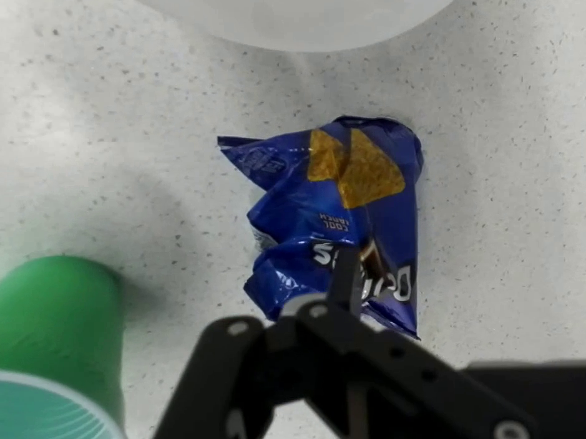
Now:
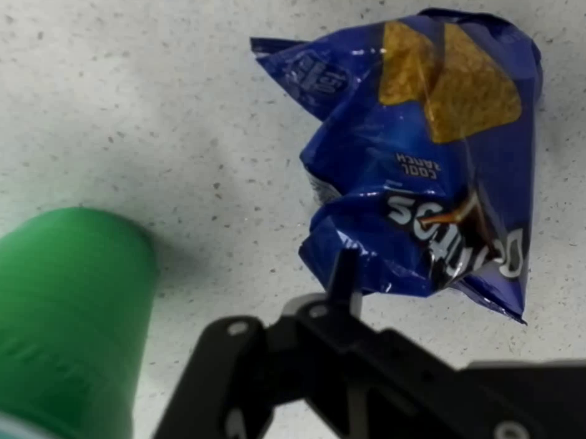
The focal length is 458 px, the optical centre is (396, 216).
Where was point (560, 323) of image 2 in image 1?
[453, 343]
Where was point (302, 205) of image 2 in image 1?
[246, 251]
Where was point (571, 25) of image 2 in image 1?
[444, 122]
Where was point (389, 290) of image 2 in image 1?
hidden
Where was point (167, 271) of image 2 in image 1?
[131, 307]
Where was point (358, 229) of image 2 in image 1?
[291, 269]
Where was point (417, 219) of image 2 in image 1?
[334, 260]
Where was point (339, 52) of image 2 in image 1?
[280, 149]
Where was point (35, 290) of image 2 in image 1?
[58, 313]
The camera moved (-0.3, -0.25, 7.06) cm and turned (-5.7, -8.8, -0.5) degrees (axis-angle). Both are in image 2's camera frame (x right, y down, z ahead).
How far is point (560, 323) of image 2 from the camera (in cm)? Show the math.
Same point in image 1: (453, 343)
Lens distortion: small
With the camera's turn undone = (453, 343) rotated by (5.7, 8.8, 0.5) degrees = (523, 299)
Disparity in x = 523 - 560 = -37 px
Pixels from centre = 523 - 396 = 127 px
Depth = (focal length * move right - pixels from centre * move ahead) / disparity = (458 * (-0.3) - 127 * 7.06) / (-37) = (-137.4 - 896.62) / (-37) = -1034.02 / (-37) = 27.9 cm
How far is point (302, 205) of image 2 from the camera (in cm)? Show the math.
Same point in image 1: (246, 251)
Lens distortion: small
With the camera's turn undone = (246, 251) rotated by (5.7, 8.8, 0.5) degrees = (321, 204)
Disparity in x = 321 - 302 = 19 px
Pixels from centre = 321 - 396 = -75 px
Depth = (focal length * move right - pixels from centre * move ahead) / disparity = (458 * (-0.3) - (-75) * 7.06) / 19 = (-137.4 - (-529.5)) / 19 = 392.1 / 19 = 20.6 cm
